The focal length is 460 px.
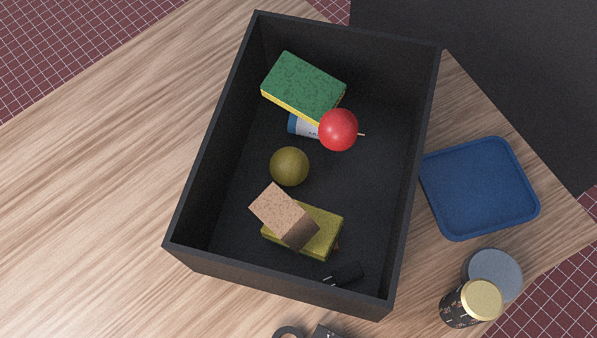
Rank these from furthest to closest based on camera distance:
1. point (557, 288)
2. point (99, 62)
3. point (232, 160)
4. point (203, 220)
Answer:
point (557, 288) → point (99, 62) → point (232, 160) → point (203, 220)

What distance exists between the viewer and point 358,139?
2.703 ft

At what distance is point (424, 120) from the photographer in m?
0.64

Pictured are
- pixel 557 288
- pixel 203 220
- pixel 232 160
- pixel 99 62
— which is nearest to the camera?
pixel 203 220

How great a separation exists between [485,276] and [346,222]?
225mm

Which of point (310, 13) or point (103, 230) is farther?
point (310, 13)

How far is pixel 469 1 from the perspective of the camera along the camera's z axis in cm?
106.9

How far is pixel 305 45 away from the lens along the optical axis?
77.5cm

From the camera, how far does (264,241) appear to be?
759 millimetres

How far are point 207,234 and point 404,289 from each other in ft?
1.06

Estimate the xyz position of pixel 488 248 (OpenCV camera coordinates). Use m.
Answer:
(0.290, 0.122, 0.704)

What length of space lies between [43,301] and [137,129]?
32.8 cm

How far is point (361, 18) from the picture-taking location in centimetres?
147.0

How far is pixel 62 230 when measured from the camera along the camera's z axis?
78.8 centimetres

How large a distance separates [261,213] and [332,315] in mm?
210

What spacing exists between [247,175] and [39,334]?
0.41m

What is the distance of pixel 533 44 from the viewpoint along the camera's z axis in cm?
100.6

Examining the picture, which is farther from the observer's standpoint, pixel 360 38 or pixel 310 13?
pixel 310 13

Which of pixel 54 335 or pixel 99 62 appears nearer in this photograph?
pixel 54 335

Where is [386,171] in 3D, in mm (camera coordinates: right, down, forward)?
(153, 4, 797)

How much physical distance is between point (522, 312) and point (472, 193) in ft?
2.52

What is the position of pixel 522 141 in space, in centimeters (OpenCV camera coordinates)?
(39.3, -4.8, 81.0)

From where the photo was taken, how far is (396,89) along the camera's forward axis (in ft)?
2.68
